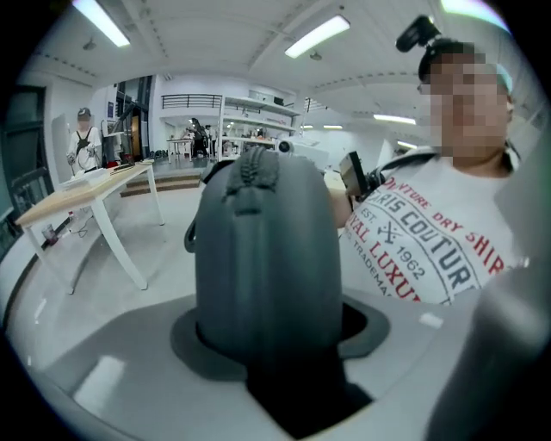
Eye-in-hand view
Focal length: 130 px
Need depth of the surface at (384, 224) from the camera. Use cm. roughly 18.0 cm
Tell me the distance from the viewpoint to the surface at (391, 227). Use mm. roughly 169 mm
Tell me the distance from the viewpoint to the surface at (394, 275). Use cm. roughly 13.9 cm
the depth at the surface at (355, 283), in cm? roughly 19.4 cm
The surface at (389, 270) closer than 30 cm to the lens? yes
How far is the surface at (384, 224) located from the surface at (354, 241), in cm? roughly 6.5 cm
